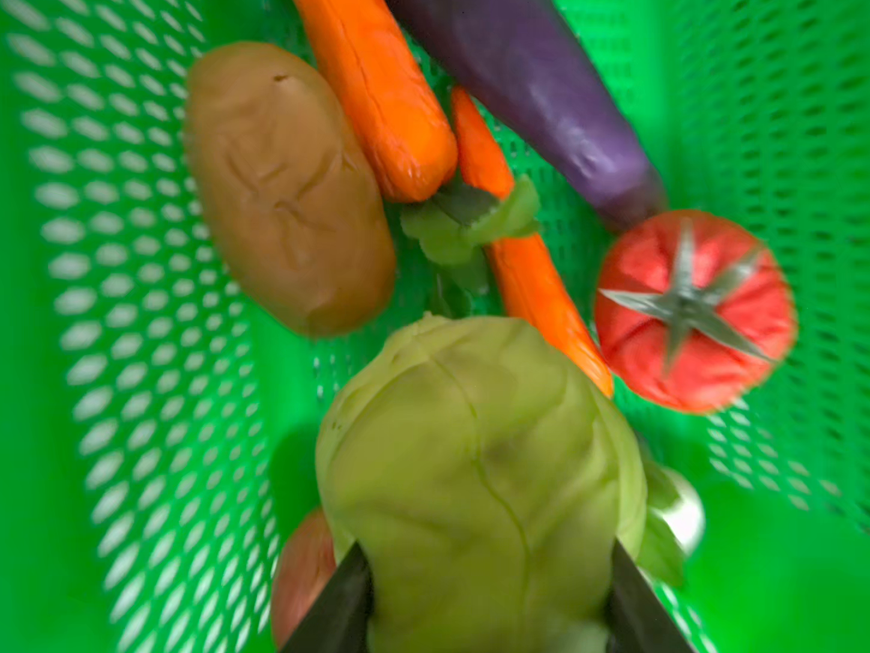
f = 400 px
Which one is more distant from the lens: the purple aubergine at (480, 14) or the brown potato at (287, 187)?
It would be the purple aubergine.
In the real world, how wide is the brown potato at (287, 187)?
Around 51 millimetres, I'd say.
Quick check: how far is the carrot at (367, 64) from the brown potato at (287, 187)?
About 52 millimetres apart.
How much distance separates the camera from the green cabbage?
About 72 millimetres from the camera.
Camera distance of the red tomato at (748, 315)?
Estimated at 140 millimetres.
